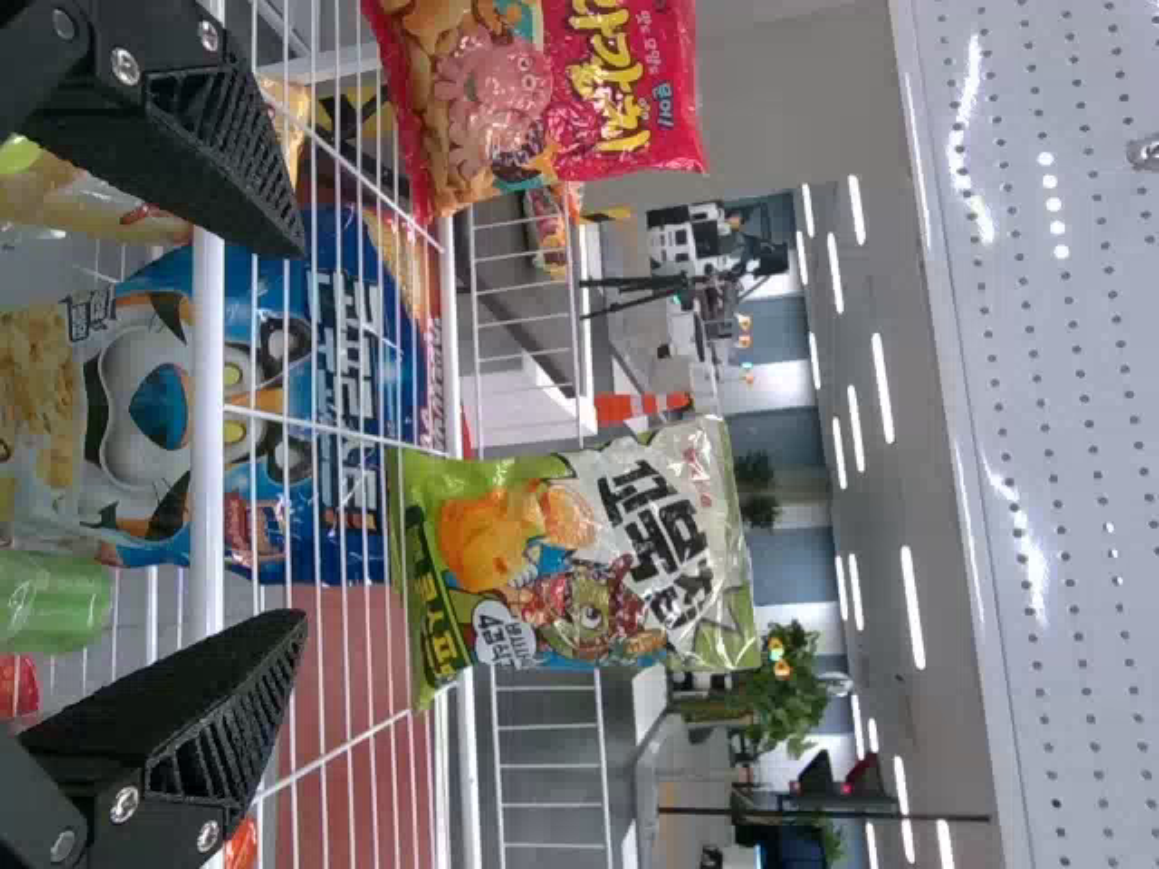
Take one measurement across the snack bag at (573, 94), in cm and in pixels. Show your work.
True size ≈ 21.6 cm
Opposite edges: (398, 109), (694, 85)
Size in pixels = √((694 − 398)² + (109 − 85)²) = 297 px
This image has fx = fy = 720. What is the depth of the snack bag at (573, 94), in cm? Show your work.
Distance = focal length × true size / size in pixels = 720 × 21.6 / 297 = 52.4 cm
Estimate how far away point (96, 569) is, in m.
0.475
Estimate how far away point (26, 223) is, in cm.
50.0
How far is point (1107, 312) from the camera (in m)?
0.440
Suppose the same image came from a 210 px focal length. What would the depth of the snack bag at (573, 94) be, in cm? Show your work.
Distance = focal length × true size / size in pixels = 210 × 21.6 / 297 = 15.3 cm
